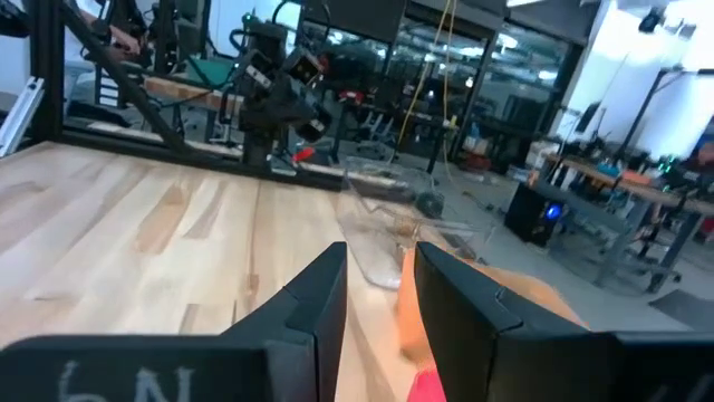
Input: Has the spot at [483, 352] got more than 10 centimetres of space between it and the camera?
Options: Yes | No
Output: No
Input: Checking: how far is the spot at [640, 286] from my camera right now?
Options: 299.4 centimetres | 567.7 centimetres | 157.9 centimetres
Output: 299.4 centimetres
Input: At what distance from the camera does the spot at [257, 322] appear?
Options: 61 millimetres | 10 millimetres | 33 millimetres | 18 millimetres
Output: 61 millimetres
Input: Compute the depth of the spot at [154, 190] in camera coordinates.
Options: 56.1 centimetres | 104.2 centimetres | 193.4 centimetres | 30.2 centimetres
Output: 56.1 centimetres
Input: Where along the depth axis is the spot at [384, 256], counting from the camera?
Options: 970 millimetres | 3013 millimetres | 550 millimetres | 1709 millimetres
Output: 550 millimetres
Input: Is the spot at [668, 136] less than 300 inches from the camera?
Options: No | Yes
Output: Yes
